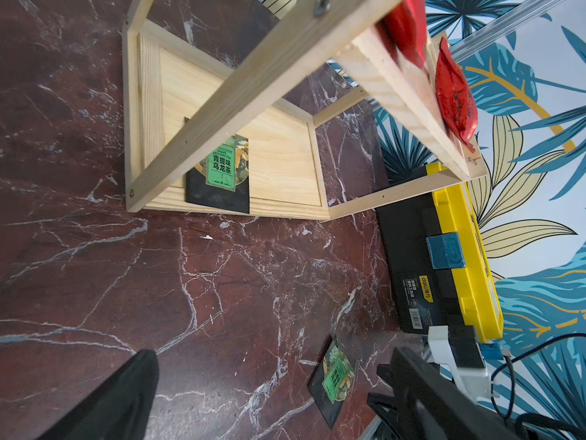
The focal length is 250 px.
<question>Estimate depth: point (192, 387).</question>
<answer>approx. 0.219 m</answer>
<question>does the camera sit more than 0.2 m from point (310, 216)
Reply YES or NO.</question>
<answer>YES</answer>
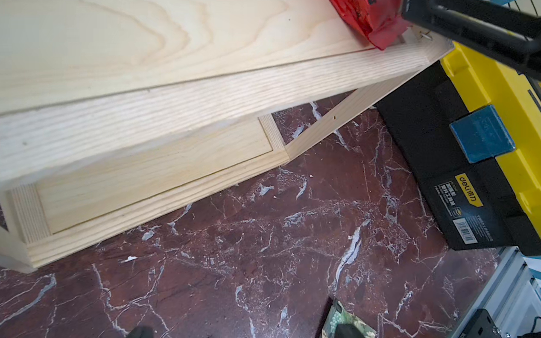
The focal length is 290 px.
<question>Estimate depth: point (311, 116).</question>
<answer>approx. 0.476 m</answer>
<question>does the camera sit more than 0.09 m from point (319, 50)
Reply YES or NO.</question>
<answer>YES</answer>
